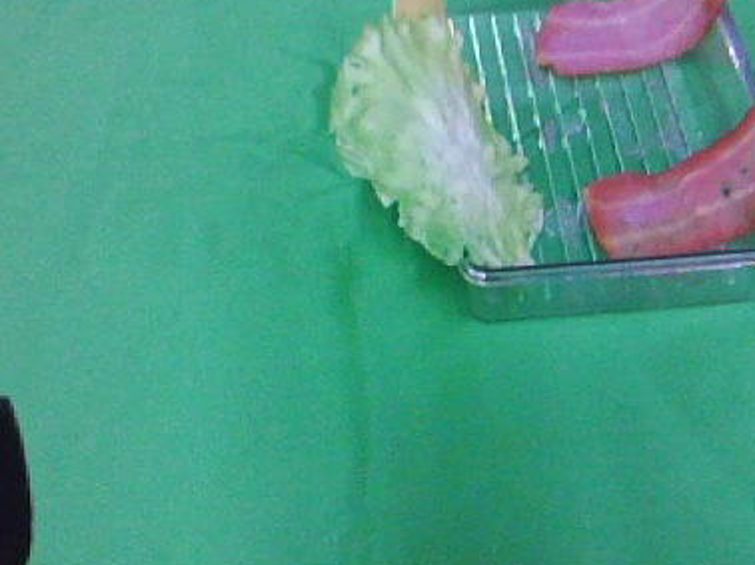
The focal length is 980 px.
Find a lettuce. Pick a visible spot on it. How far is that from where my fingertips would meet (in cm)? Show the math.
Where the fingertips would meet: pixel (410, 456), depth: about 12.1 cm
Lettuce: pixel (412, 132), depth: about 37.5 cm
Ahead = object depth - fingertip depth = 37.5 - 12.1 = 25.4 cm
Right of the fingertips: about 0.1 cm
Down from the fingertips: about -5.6 cm
Distance = sqrt(ahead^2 + right^2 + down^2) = sqrt(25.4^2 + 0.1^2 + (-5.6)^2) = 26.0 cm
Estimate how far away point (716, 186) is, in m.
0.42
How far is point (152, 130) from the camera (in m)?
0.46
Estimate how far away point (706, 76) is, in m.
0.46
